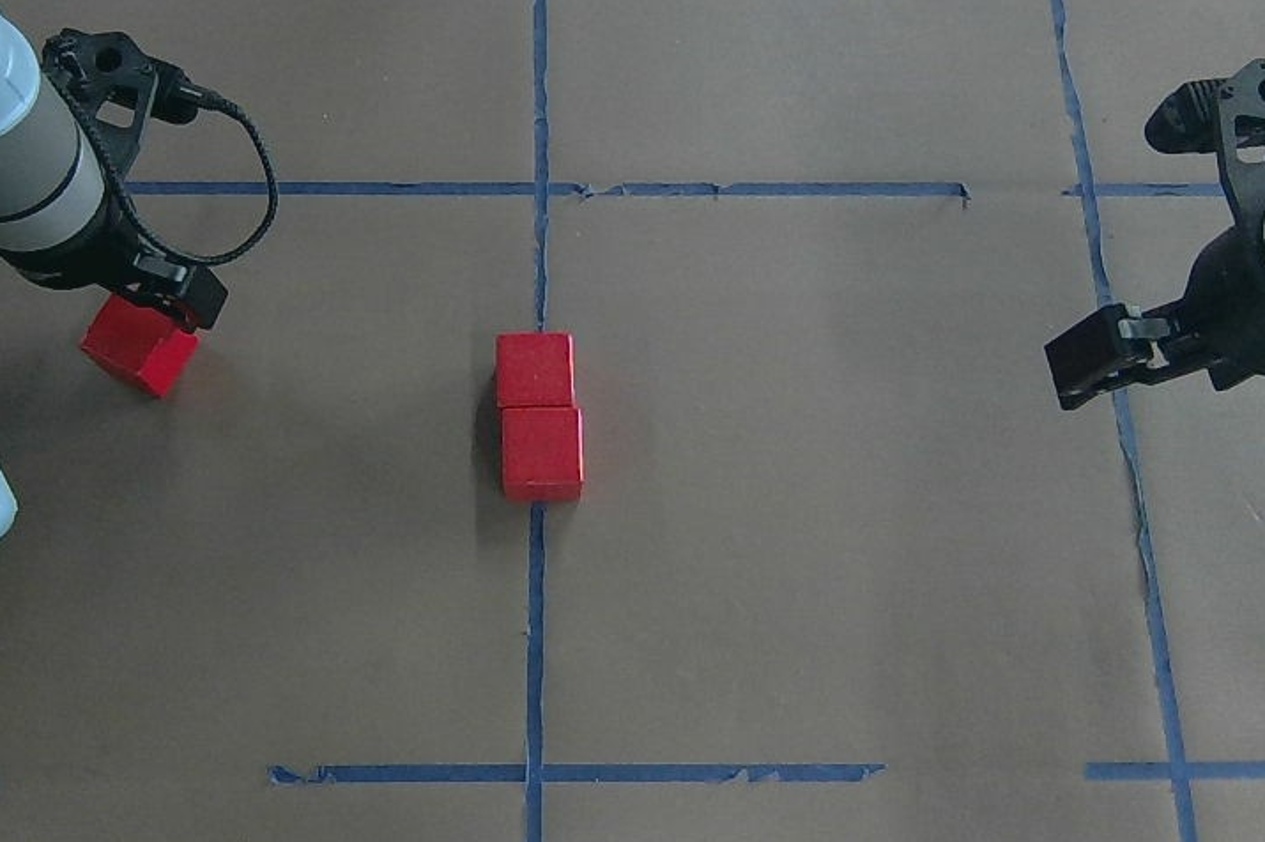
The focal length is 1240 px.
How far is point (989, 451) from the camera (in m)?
0.828
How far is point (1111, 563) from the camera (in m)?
0.803
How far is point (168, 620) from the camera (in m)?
0.789
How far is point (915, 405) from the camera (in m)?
0.843
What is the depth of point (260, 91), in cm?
92.7
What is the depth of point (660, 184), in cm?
90.2
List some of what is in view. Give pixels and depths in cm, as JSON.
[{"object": "red block from side", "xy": [542, 446], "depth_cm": 77.9}, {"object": "red block", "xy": [533, 367], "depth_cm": 79.4}]
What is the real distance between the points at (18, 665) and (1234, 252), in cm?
72.0
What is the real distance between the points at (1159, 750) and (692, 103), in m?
0.534
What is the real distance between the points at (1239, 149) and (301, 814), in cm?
62.1
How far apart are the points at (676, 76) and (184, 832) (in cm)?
61.3
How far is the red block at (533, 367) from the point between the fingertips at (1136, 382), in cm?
35.5
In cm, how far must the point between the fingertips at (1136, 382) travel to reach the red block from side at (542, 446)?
34.8
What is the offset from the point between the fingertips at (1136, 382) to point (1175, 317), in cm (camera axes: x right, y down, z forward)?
-2.8, -3.5, -10.2
